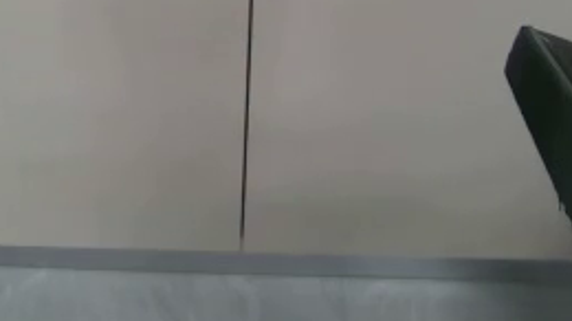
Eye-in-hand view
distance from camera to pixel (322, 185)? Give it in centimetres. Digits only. 71.9
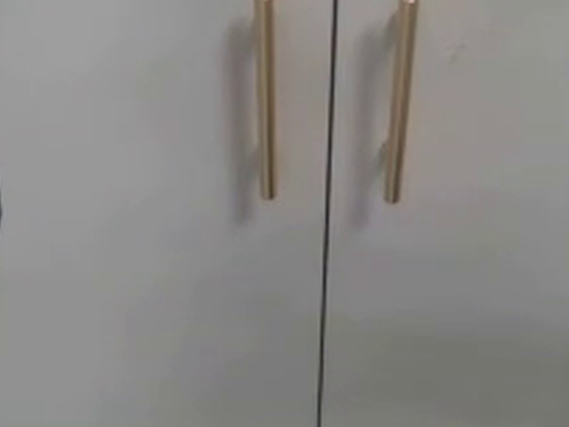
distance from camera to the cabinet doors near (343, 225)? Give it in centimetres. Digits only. 62.3
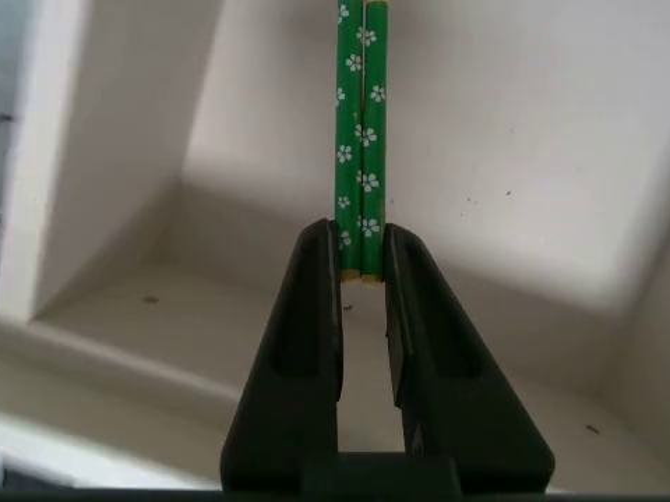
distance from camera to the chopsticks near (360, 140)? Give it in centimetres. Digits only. 14.0
